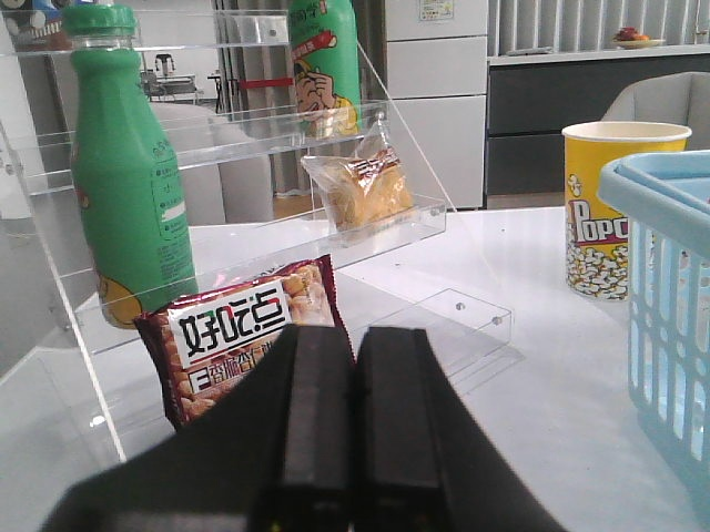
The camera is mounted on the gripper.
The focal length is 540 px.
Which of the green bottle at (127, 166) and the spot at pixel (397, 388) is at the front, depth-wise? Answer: The spot at pixel (397, 388).
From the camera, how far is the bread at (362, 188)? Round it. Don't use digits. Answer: Forty-seven centimetres.
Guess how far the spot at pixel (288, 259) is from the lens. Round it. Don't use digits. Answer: Forty-two centimetres.
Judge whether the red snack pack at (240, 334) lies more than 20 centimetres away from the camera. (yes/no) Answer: Yes.
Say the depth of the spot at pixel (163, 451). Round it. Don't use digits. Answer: Seven centimetres.
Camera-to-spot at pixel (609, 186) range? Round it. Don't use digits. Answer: Thirty-five centimetres.
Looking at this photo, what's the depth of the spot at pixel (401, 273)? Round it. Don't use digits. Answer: Seventy centimetres.
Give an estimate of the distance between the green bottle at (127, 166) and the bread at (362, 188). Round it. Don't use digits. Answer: Twenty centimetres.
